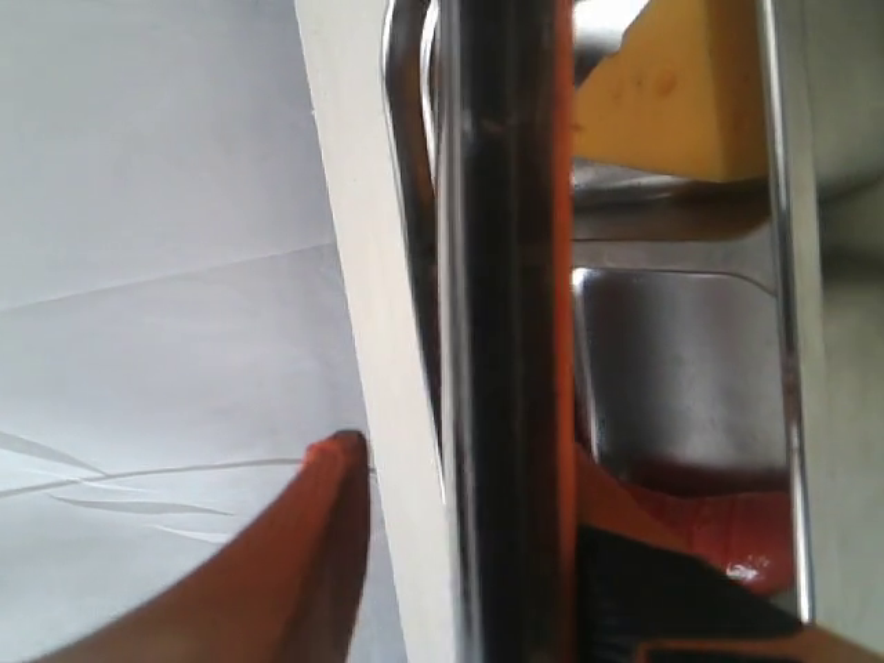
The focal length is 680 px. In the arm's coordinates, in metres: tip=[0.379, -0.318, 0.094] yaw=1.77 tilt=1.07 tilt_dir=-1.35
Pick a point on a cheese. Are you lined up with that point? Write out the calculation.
Cheese: pixel (673, 104)
Where the gripper would land if lowered straight down: (833, 354)
Gap right in the picture ≈ -0.025 m
Gap up in the picture ≈ 0.058 m
Picture right, in the arm's axes = (cos(yaw), sin(yaw)) = (cos(1.77), sin(1.77)) = (-0.198, 0.980)
Picture up, in the arm's axes = (-sin(yaw), cos(yaw)) = (-0.980, -0.198)
Move = gap right × picture right + gap up × picture up = -0.025 × (-0.198, 0.980) + 0.058 × (-0.980, -0.198) = (-0.052, -0.036) m
New position = tip + move = (0.379, -0.318) + (-0.052, -0.036) = (0.327, -0.354) m
Distance to move = √((-0.052)² + (-0.036)²) = 0.063 m
Lined up (within 0.02 m)? 0.063 ≥ 0.02, so no
